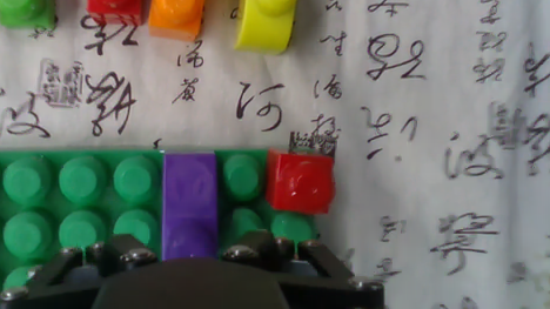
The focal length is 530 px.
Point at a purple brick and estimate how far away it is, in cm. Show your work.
Position in the image: (190, 179)
Edge pixels: (163, 206), (216, 206)
Span in pixels = 216 - 163 = 53 px
Actual span ≈ 3.1 cm
Distance from the camera = focal length * actual span / span in pixels = 530 * 3.1 / 53 = 31.0 cm
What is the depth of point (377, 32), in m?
0.37
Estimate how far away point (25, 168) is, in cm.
32.4
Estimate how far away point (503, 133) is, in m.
0.38
